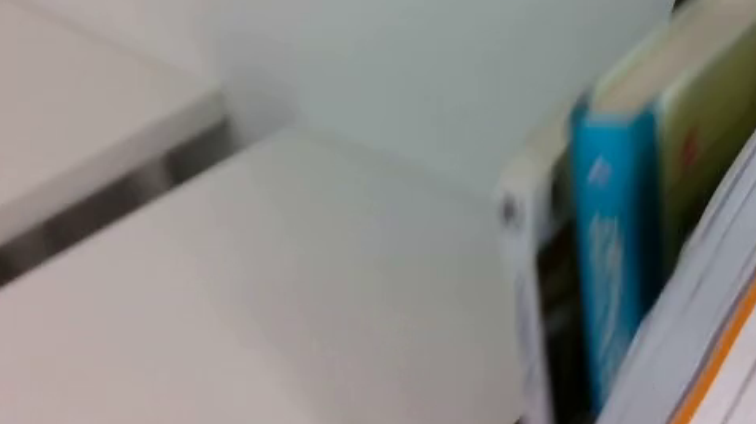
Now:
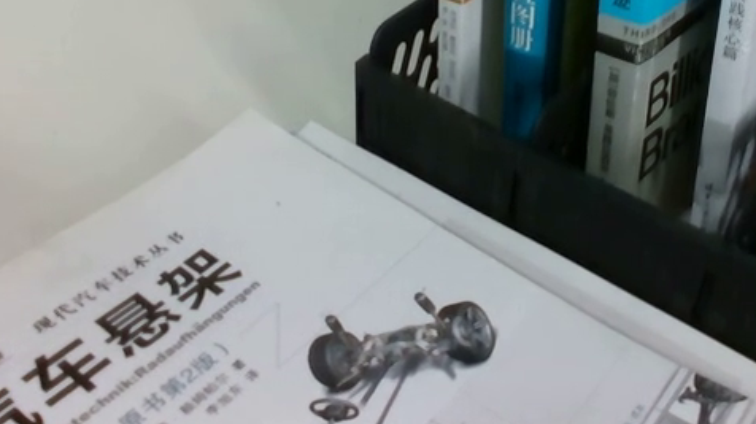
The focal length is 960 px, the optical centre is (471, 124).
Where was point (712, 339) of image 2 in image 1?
out of view
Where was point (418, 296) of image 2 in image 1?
out of view
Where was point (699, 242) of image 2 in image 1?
out of view
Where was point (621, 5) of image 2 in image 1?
out of view
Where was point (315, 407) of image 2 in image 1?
out of view
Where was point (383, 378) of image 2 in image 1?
out of view
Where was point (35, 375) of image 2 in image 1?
out of view
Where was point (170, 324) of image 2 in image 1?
out of view
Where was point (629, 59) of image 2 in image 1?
out of view
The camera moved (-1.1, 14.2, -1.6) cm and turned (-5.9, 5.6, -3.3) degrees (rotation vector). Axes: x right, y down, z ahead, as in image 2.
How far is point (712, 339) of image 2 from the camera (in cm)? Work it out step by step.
In image 1: out of view, so can't triangulate
Depth ≈ 35.3 cm
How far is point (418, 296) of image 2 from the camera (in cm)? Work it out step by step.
In image 1: out of view, so can't triangulate
Depth ≈ 34.8 cm
